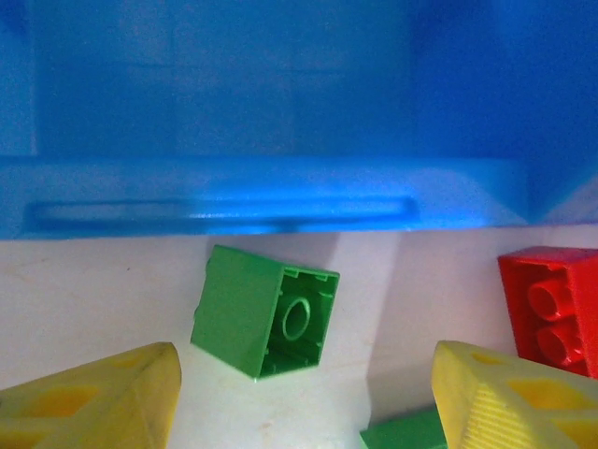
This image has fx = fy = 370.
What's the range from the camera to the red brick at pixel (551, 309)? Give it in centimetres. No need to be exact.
12
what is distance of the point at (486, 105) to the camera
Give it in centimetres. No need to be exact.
10
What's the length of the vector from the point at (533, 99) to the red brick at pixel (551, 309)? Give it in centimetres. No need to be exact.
7
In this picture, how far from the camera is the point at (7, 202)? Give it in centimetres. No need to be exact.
6
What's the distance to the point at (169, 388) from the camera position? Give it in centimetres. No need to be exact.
9
